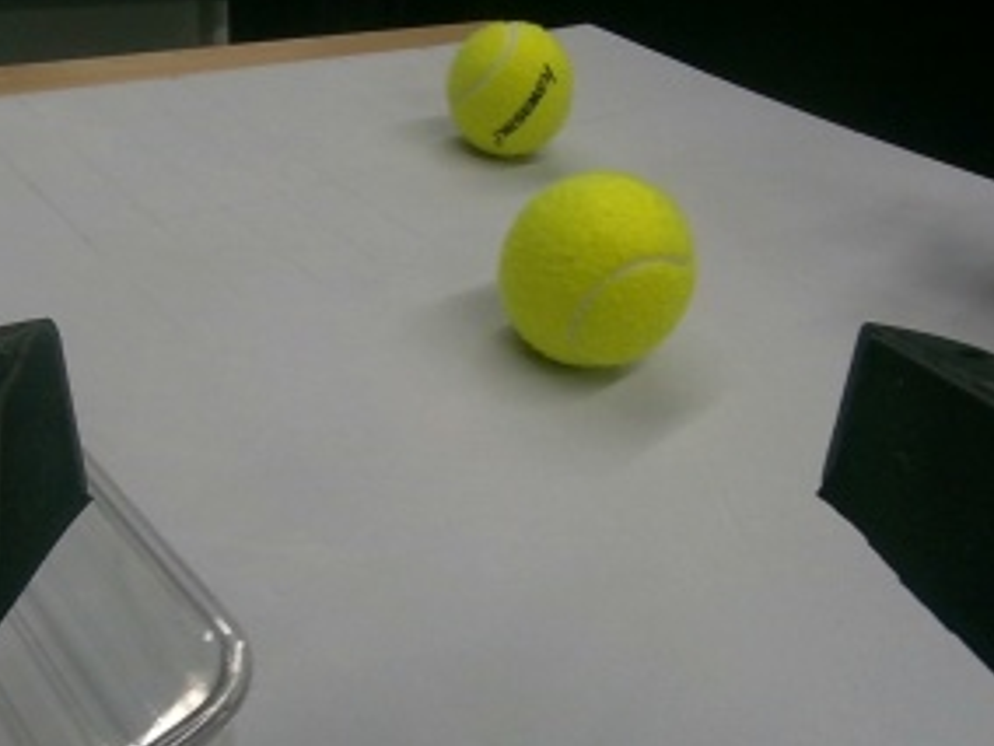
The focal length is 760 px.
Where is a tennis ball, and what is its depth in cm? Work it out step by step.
Pixel: (596, 264)
Endpoints: (498, 269), (694, 269)
Size in the image = 694 - 498 = 196 px
Real size ≈ 6.3 cm
Depth = focal length × real size / size in the image = 760 × 6.3 / 196 = 24.4 cm
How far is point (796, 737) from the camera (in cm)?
17.0
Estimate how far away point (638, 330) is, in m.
0.247
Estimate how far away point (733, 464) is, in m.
0.242
